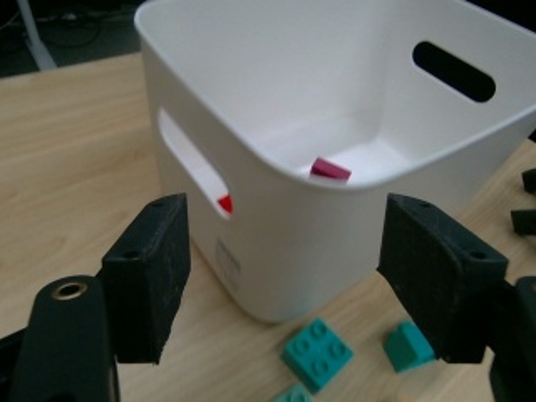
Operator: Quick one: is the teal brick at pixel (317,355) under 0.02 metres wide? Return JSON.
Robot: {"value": false}
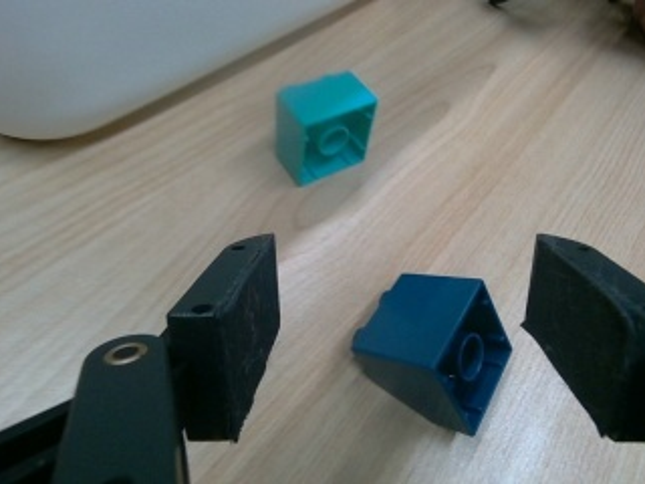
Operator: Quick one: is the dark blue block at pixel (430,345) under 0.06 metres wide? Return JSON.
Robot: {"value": true}
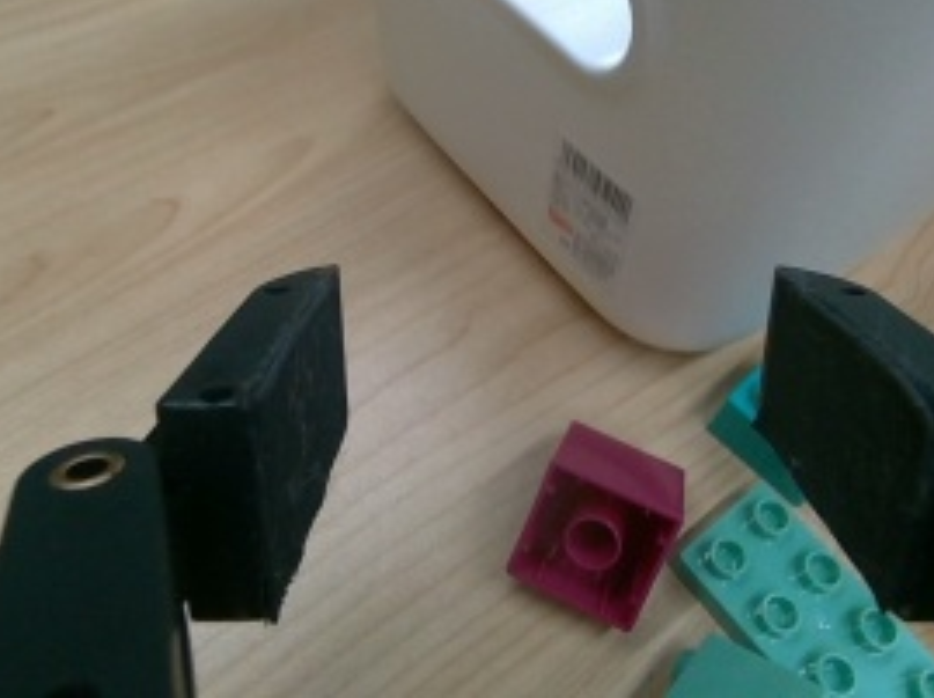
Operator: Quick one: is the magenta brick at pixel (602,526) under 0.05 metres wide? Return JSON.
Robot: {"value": true}
